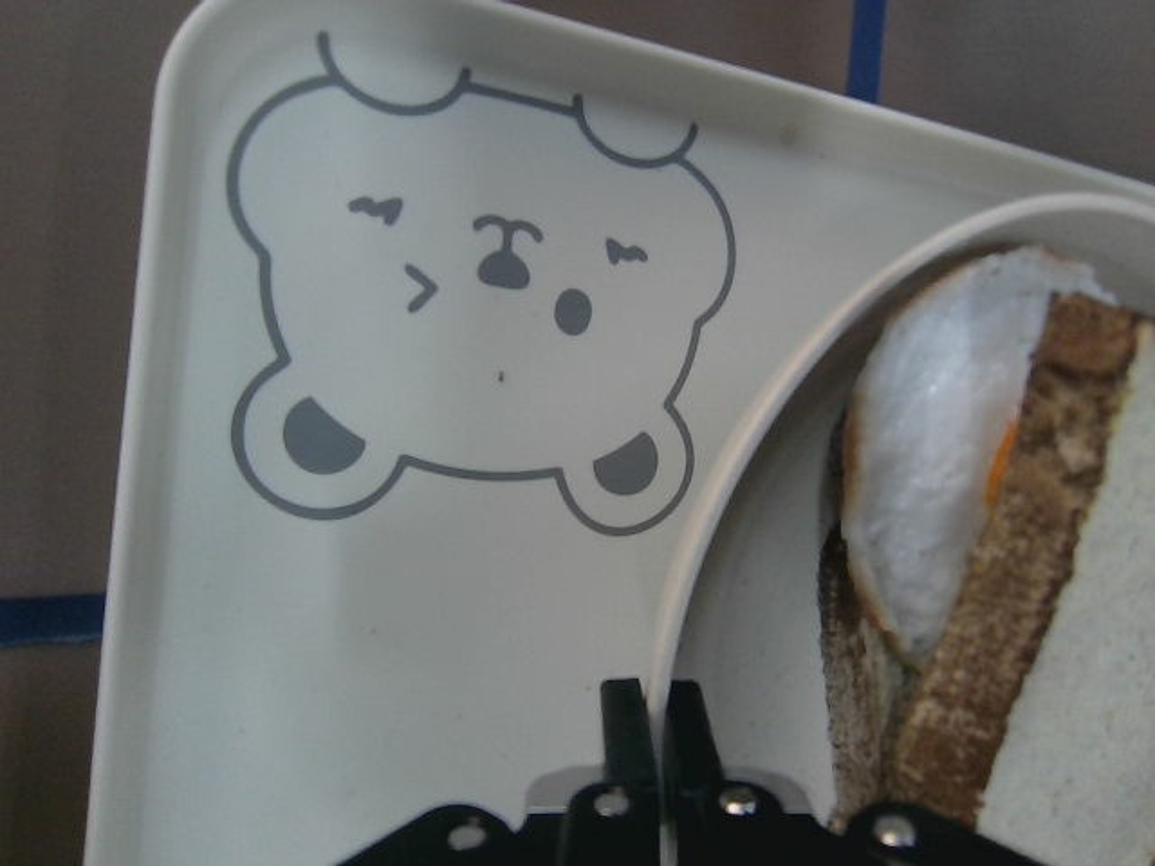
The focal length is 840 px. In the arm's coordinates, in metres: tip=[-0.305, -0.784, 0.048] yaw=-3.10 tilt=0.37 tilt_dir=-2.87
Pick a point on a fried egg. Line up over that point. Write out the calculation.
Fried egg: at (935, 396)
Spot straight below the gripper: (573, 672)
Gap right in the picture ≈ 0.048 m
Gap up in the picture ≈ 0.064 m
Picture right, in the arm's axes = (cos(yaw), sin(yaw)) = (cos(-3.10), sin(-3.10)) = (-0.999, -0.042)
Picture up, in the arm's axes = (-sin(yaw), cos(yaw)) = (0.042, -0.999)
Move = gap right * picture right + gap up * picture up = 0.048 * (-0.999, -0.042) + 0.064 * (0.042, -0.999) = (-0.045, -0.066) m
Goal = tip + move = (-0.305, -0.784) + (-0.045, -0.066) = (-0.350, -0.850) m
Distance to move = sqrt((-0.045)^2 + (-0.066)^2) = 0.080 m
Already lined up (within 0.02 m)? 0.080 >= 0.02, so no
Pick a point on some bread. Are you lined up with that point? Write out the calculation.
Bread: at (1020, 731)
Spot straight below the gripper: (573, 672)
Gap right in the picture ≈ 0.067 m
Gap up in the picture ≈ -0.001 m
Picture right, in the arm's axes = (cos(yaw), sin(yaw)) = (cos(-3.10), sin(-3.10)) = (-0.999, -0.042)
Picture up, in the arm's axes = (-sin(yaw), cos(yaw)) = (0.042, -0.999)
Move = gap right * picture right + gap up * picture up = 0.067 * (-0.999, -0.042) + (-0.001) * (0.042, -0.999) = (-0.067, -0.002) m
Goal = tip + move = (-0.305, -0.784) + (-0.067, -0.002) = (-0.372, -0.786) m
Distance to move = sqrt((-0.067)^2 + (-0.002)^2) = 0.067 m
Lined up (within 0.02 m)? 0.067 >= 0.02, so no
